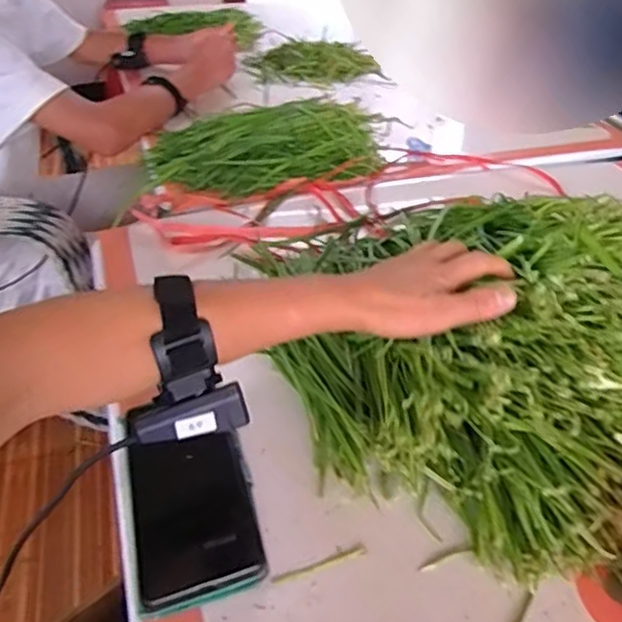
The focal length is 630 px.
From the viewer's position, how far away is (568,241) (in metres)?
0.475

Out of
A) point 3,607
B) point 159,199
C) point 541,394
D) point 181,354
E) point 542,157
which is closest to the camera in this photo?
point 181,354

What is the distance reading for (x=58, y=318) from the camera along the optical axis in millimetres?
367

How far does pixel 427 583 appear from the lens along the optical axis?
1.378ft

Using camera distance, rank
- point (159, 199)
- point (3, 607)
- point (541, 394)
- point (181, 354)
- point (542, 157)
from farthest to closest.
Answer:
1. point (3, 607)
2. point (542, 157)
3. point (159, 199)
4. point (541, 394)
5. point (181, 354)

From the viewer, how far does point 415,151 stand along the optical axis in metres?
0.900

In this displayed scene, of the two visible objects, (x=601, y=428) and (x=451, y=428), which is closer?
(x=601, y=428)

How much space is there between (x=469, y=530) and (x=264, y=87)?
950 millimetres

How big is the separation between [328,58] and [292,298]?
973mm

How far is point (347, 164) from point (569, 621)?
60.7 cm

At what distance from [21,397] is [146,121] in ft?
2.361

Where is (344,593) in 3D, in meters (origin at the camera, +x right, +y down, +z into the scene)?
(0.022, 0.173, 0.417)

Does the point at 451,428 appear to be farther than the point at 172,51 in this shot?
No

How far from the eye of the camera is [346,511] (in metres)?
0.453

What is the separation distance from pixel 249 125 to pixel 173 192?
14.2 centimetres

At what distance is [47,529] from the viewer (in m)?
1.234

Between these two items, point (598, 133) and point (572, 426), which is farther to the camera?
point (598, 133)

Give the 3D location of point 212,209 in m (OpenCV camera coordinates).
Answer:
(-0.121, -0.131, 0.788)

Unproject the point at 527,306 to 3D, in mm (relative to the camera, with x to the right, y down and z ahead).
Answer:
(157, -5, 449)

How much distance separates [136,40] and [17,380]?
1081 mm

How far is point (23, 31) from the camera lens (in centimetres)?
114.2

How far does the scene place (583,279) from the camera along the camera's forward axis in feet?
1.457

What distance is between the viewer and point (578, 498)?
418mm
